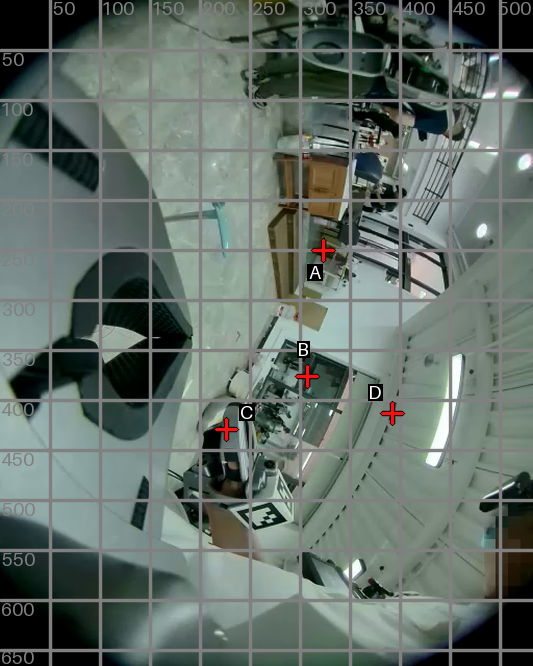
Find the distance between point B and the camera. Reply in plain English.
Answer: The depth is 3.13 m.
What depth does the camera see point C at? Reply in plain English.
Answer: Close to 0.19 m.
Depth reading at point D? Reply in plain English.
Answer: Maybe 2.26 m.
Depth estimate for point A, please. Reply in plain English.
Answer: It's about 3.38 m away.
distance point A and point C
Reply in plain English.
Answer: Estimated: 4.09 m.
